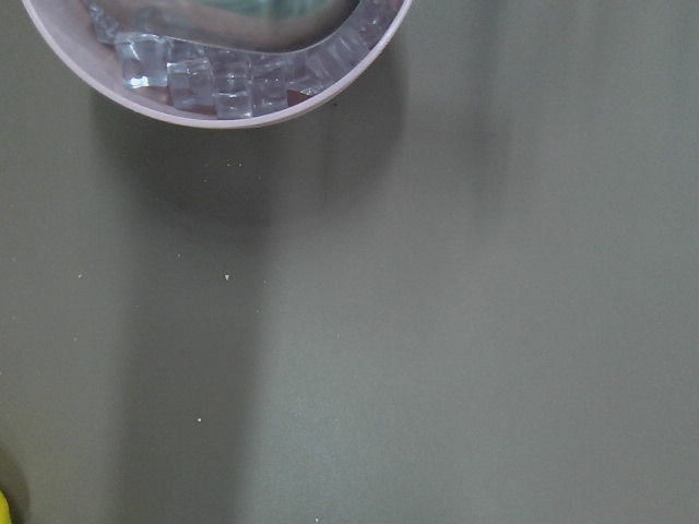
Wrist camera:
the spot at pixel (x=577, y=222) depth value ... 33 cm
the spot at pixel (x=666, y=368) z-depth ... 33 cm
lens-to-spot at pixel (x=191, y=295) distance ... 34 cm
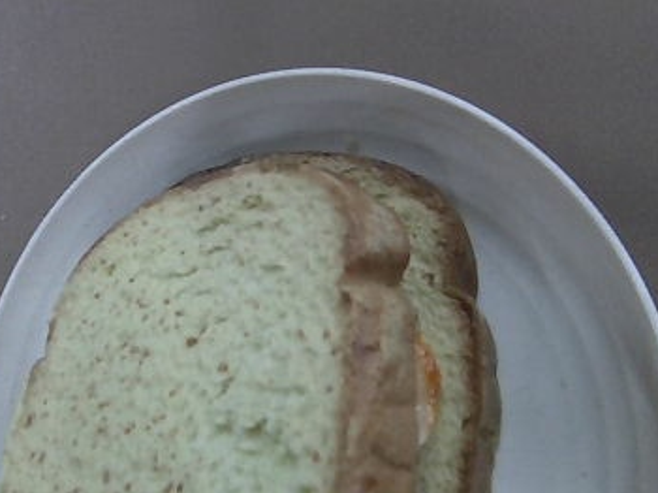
the spot at pixel (x=311, y=467) depth value ... 15 cm
the spot at pixel (x=455, y=260) z-depth ... 21 cm
lens-to-spot at pixel (x=390, y=388) distance ... 15 cm
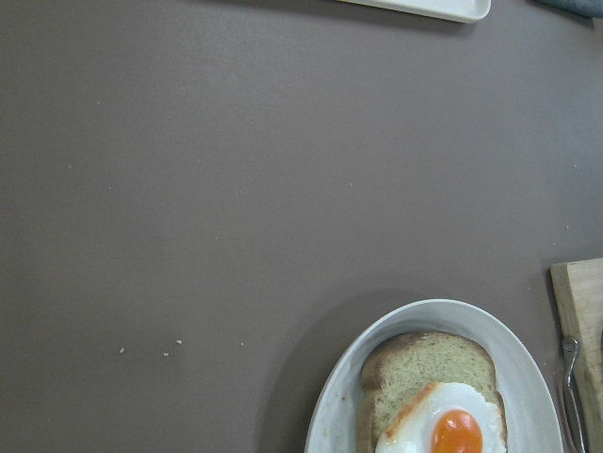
the spot at pixel (x=508, y=48) depth value ... 42 cm
the spot at pixel (x=344, y=20) z-depth ... 34 cm
lens-to-spot at pixel (x=348, y=334) distance ... 28 cm
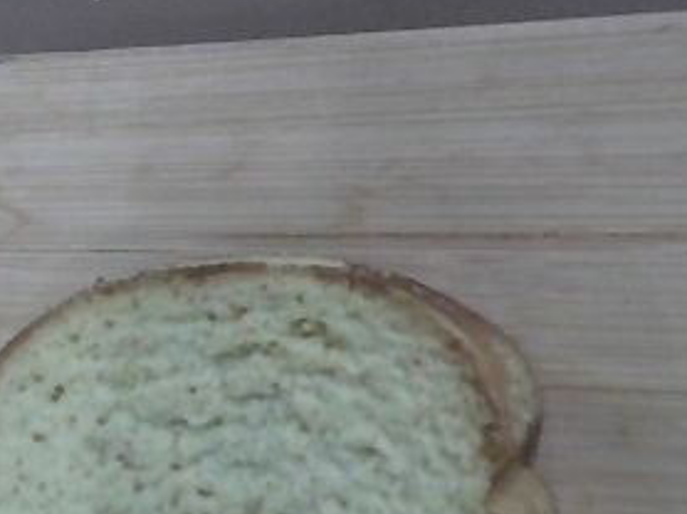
the spot at pixel (x=144, y=426) depth value ... 19 cm
the spot at pixel (x=8, y=488) z-depth ... 20 cm
lens-to-spot at pixel (x=268, y=339) distance ... 19 cm
